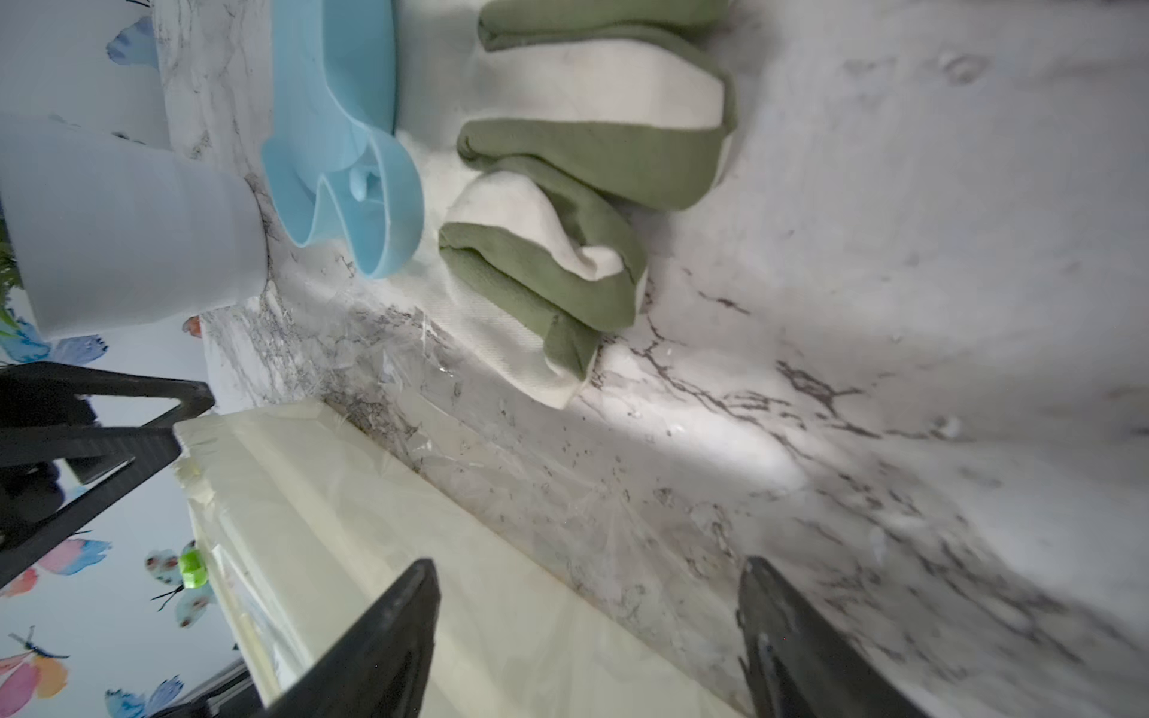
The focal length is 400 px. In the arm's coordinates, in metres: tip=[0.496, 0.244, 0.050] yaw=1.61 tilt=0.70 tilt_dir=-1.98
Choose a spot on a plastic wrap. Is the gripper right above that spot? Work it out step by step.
Plastic wrap: at (281, 504)
Going straight down, the gripper lands at: (657, 510)
Offset right in the picture ~ -0.157 m
Offset up in the picture ~ -0.028 m
Picture right, in the arm's axes = (cos(yaw), sin(yaw)) = (cos(1.61), sin(1.61)) = (-0.039, 0.999)
Picture up, in the arm's axes = (-sin(yaw), cos(yaw)) = (-0.999, -0.039)
Move = offset right * picture right + offset up * picture up = -0.157 * (-0.039, 0.999) + (-0.028) * (-0.999, -0.039) = (0.034, -0.156) m
New position = tip + move = (0.496, 0.244) + (0.034, -0.156) = (0.530, 0.088) m
Distance to move = sqrt(0.034**2 + (-0.156)**2) = 0.160 m
Lined up (within 0.02 m)? 0.160 >= 0.02, so no
